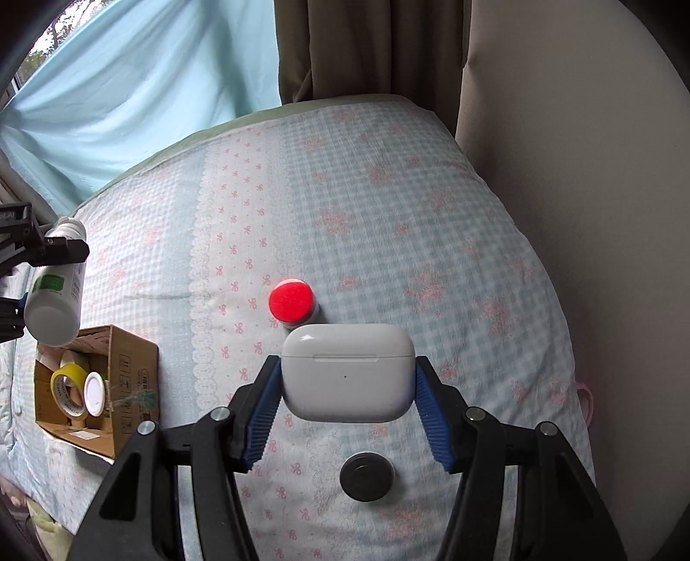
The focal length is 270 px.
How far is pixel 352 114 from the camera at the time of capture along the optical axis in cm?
47.6

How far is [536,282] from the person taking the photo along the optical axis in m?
0.310

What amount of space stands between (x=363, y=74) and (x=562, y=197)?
562 millimetres

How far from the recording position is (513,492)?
7.91 inches

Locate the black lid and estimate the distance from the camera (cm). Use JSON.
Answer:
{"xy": [366, 474], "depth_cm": 20.6}

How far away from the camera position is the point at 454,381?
27.1cm

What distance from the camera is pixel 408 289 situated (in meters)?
0.321

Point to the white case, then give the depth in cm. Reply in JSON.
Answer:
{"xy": [347, 373], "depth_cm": 10.1}

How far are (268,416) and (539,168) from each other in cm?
61.0

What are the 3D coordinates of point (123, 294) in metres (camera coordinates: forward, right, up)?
(0.353, -0.400, 0.001)

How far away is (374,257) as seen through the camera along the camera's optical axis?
0.342 metres

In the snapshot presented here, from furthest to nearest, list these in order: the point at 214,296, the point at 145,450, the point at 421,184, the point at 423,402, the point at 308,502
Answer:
the point at 421,184, the point at 214,296, the point at 308,502, the point at 423,402, the point at 145,450

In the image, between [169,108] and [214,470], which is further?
[169,108]

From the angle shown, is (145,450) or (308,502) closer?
(145,450)

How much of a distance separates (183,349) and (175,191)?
13.43 inches

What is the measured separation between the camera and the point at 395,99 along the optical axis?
1.708 ft

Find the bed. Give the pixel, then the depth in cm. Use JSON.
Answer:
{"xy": [388, 181], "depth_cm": 39.4}

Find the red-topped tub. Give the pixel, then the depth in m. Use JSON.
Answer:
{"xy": [293, 302], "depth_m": 0.288}

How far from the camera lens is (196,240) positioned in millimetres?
381

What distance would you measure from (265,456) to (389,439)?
5.57 inches

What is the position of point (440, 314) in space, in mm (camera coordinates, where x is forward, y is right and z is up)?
(304, 114, -24)
